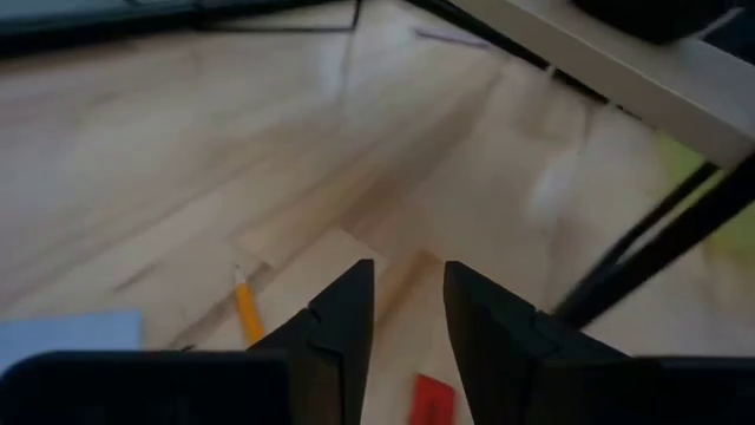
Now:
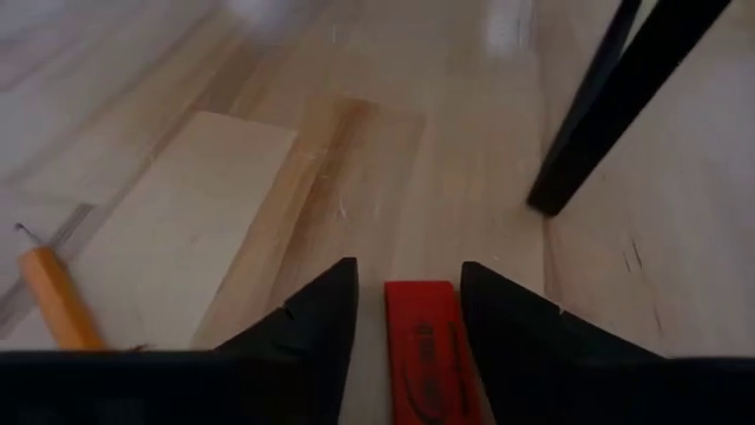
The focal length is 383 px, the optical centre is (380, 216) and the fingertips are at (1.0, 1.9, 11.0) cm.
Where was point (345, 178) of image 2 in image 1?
[405, 307]
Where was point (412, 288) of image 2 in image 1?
[432, 387]
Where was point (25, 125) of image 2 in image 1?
[245, 202]
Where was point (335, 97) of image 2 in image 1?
[417, 247]
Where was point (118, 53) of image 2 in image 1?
[301, 169]
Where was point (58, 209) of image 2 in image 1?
[253, 262]
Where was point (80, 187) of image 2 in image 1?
[264, 252]
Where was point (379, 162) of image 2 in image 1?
[429, 302]
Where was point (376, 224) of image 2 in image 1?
[419, 340]
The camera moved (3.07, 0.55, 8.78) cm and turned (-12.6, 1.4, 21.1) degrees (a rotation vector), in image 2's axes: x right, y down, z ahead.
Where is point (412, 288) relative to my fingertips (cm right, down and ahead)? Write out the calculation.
Match in image 1: (432, 387)
Lens distortion: small
Corrected for the turn = (432, 387) rotated by (12.6, -1.4, -21.1) degrees = (459, 269)
Disparity in x = 459 − 412 = 47 px
Pixels from centre = 459 − 380 = 79 px
Depth = (focal length × move right − pixels from centre × move ahead) / disparity = (383 × 3.07 − 79 × 8.78) / 47 = (1175.81 − 693.62) / 47 = 482.19 / 47 = 10.3 cm
Right of the camera = (x − centre x) × depth / focal length = (412 − 380) × 10.3 / 383 = 0.9 cm
Down from the camera = (y − centre y) × depth / focal length = (288 − 216) × 10.3 / 383 = 1.9 cm
Offset = (right, down, depth) − fingertips = (0.9, 1.9, 10.3) − (1.0, 1.9, 11.0) = (-0.1, 0.0, -0.7) cm
Is that point where the fingertips would close? yes
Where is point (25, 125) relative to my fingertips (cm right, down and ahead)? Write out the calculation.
Match in image 1: (245, 202)
Lens distortion: small
Corrected for the turn = (245, 202) rotated by (12.6, -1.4, -21.1) degrees = (221, 171)
Disparity in x = 221 − 25 = 196 px
Pixels from centre = 221 − 380 = -159 px
Depth = (focal length × move right − pixels from centre × move ahead) / disparity = (383 × 3.07 − (-159) × 8.78) / 196 = (1175.81 − (-1396.02)) / 196 = 2571.83 / 196 = 13.1 cm
Right of the camera ≈ -12.3 cm
Down from the camera ≈ -3.2 cm
Offset = (right, down, depth) − fingertips = (-12.3, -3.2, 13.1) − (1.0, 1.9, 11.0) = (-13.3, -5.1, 2.1) cm
Is that point where the fingertips would close? no
